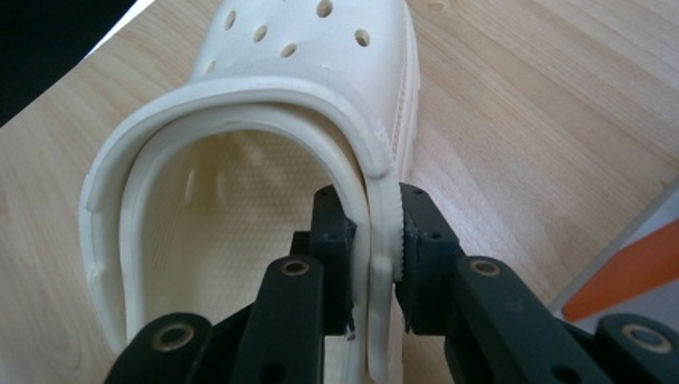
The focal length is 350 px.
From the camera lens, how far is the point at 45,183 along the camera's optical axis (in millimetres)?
231

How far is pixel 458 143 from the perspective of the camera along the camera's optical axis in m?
0.19

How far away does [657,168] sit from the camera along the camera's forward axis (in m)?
0.17

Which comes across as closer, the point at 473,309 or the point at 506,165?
the point at 473,309

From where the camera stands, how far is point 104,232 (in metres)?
0.08

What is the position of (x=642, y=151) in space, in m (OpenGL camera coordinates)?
(0.153, 0.020, -0.174)

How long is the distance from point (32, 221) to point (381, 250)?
9.93 inches

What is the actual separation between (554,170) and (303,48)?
0.14 meters

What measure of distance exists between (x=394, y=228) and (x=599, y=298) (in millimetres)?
113

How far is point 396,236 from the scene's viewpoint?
0.08 metres

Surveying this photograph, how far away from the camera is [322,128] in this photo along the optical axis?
0.08 metres

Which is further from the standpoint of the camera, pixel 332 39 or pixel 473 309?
pixel 332 39

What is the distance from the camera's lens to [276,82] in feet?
0.23

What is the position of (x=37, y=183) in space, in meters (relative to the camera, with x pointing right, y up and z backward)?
(-0.202, 0.006, -0.232)

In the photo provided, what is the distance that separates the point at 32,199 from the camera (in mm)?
229

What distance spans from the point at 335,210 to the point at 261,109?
0.03m

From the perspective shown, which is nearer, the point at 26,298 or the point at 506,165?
the point at 506,165
